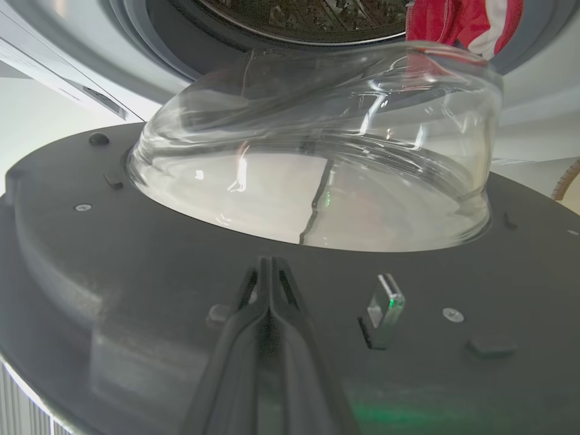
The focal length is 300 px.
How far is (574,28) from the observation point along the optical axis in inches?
7.82

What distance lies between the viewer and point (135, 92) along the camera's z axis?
0.316m

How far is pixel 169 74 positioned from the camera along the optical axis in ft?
0.967

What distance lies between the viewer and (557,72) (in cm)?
24.8

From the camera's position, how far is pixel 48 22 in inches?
7.73

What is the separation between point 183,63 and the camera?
10.67 inches

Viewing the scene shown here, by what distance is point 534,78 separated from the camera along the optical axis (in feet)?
0.857

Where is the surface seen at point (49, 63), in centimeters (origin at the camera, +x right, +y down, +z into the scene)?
(-21.4, -13.8, 24.6)

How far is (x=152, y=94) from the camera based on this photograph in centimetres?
33.5

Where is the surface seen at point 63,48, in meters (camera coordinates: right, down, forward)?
(-0.182, -0.137, 0.225)

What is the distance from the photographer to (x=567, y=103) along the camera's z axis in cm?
29.4
